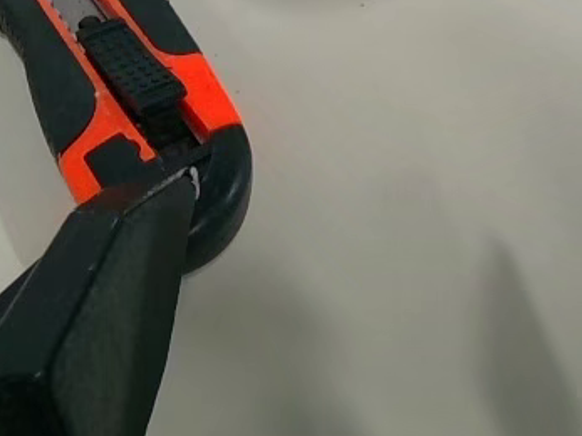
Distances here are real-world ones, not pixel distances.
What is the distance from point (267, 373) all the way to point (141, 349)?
1.57 inches

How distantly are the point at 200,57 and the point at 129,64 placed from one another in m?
0.014

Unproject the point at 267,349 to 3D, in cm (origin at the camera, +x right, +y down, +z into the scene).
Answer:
(-0.4, 2.3, 11.9)

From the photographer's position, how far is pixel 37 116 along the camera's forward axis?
0.131 m

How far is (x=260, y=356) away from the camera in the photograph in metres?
0.119

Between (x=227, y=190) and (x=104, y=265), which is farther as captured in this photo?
(x=227, y=190)

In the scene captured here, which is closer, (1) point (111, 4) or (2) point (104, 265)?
(2) point (104, 265)

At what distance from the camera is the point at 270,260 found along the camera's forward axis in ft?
0.419

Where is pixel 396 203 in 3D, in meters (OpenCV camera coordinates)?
(0.022, -0.003, 0.137)

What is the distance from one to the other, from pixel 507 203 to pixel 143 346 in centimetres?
8.8

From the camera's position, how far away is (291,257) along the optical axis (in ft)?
0.422

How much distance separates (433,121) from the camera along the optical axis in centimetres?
14.9

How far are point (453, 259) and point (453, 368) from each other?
22 mm

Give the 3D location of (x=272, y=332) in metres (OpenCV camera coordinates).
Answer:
(-0.003, 0.020, 0.121)

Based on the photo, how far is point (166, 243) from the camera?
0.090 m

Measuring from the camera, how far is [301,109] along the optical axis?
14.6cm

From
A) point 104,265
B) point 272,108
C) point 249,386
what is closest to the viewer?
point 104,265

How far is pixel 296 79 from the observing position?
15.0 cm

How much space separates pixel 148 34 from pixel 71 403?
0.093 metres

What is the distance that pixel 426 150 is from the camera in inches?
5.68

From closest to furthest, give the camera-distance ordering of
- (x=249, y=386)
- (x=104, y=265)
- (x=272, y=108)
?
(x=104, y=265) → (x=249, y=386) → (x=272, y=108)
